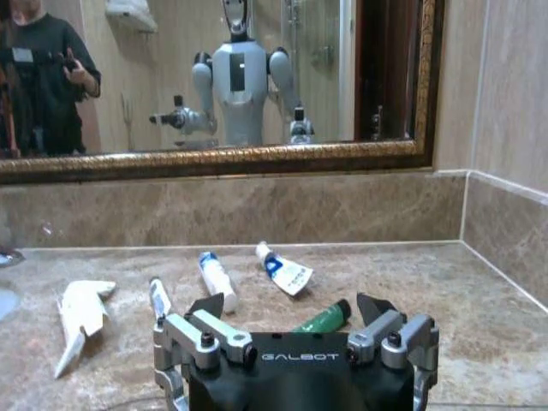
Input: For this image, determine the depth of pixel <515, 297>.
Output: The image puts pixel <515, 297> at a depth of 18 in.
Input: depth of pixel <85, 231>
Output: Pixel <85, 231> lies at roughly 28 in from the camera.
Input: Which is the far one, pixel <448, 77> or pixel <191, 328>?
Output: Ranking pixel <448, 77> and pixel <191, 328> by depth, the farther comes out as pixel <448, 77>.
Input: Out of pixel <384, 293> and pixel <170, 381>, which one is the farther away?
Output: Given pixel <384, 293> and pixel <170, 381>, the farther one from the lens is pixel <384, 293>.
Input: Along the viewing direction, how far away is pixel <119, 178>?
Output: The image puts pixel <119, 178> at a depth of 27 in.
